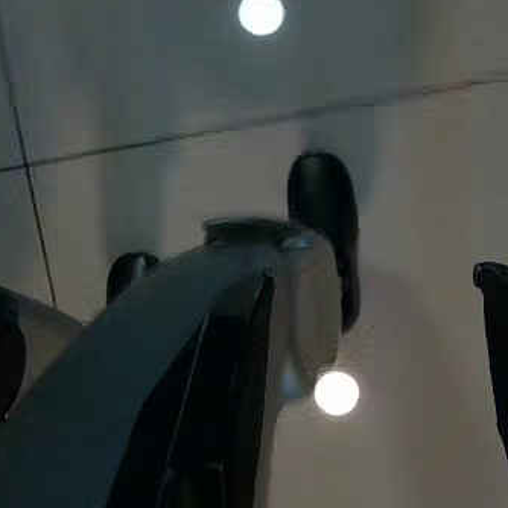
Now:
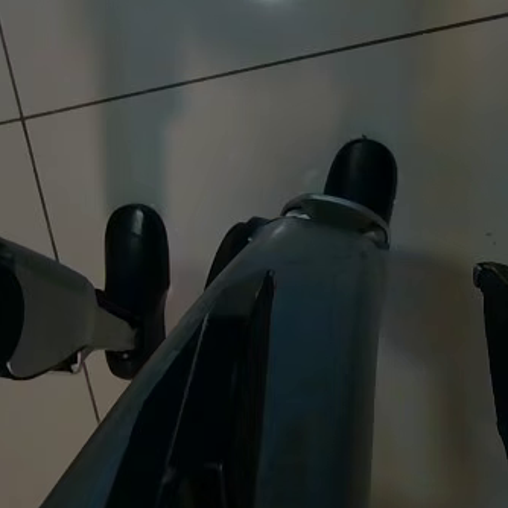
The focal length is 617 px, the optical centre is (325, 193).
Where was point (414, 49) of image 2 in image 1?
[411, 103]
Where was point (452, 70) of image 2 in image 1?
[448, 124]
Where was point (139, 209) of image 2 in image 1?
[141, 257]
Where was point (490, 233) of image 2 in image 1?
hidden
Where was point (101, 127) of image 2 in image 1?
[102, 176]
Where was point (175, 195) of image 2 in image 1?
[175, 244]
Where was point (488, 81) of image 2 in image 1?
[483, 134]
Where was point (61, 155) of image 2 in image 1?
[62, 204]
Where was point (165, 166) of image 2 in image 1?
[165, 215]
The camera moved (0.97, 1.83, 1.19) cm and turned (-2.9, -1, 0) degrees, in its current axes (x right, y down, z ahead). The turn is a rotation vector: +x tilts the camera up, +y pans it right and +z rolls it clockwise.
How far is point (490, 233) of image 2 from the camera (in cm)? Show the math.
Match in image 1: hidden, so can't triangulate
Depth: about 60.6 cm
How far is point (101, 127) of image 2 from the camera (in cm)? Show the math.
Match in image 1: (102, 176)
Lens distortion: small
With the camera's turn undone = (102, 176) rotated by (2.9, 1, 0) degrees = (114, 145)
Parallax in y = 145 - 127 = 18 px
Pixels from centre = 145 - 193 = -48 px
Depth = (focal length * move down - pixels from centre * move ahead) / parallax = (617 * 1.83 - (-48) * 1.19) / 18 = (1129.11 - (-57.12)) / 18 = 1186.23 / 18 = 65.9 cm
